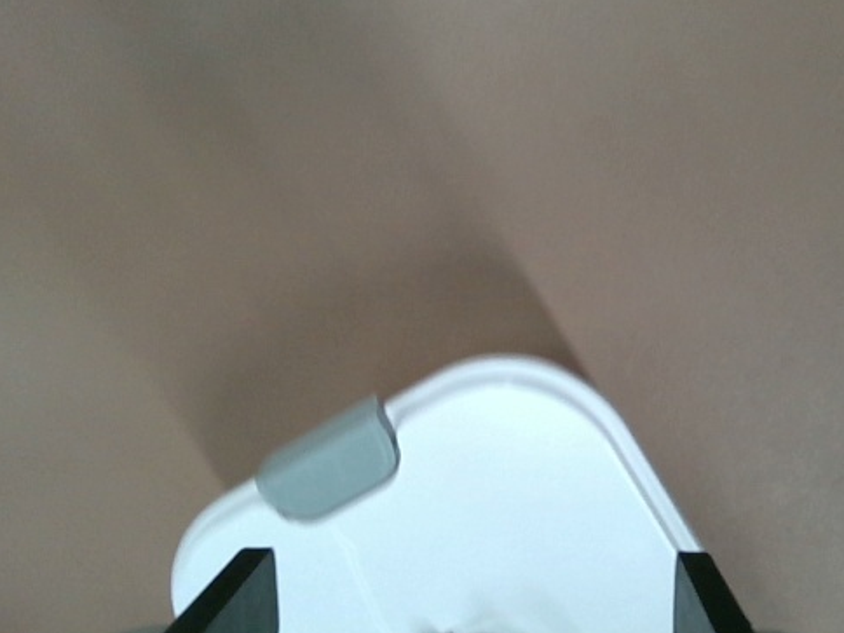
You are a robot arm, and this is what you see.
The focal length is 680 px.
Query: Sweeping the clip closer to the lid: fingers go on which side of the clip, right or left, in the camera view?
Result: left
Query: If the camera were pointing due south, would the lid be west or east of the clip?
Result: west
